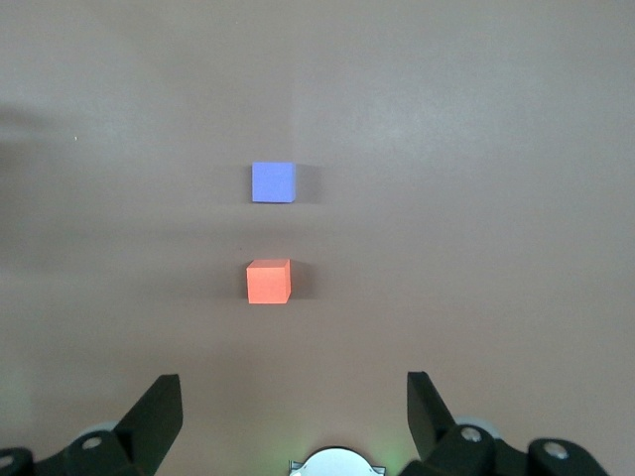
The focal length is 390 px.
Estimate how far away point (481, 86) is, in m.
0.60
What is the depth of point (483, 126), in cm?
60.8
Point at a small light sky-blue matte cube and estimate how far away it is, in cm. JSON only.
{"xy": [272, 178], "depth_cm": 58.3}
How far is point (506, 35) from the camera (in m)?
0.58
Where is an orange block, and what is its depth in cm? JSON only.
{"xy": [268, 275], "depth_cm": 61.6}
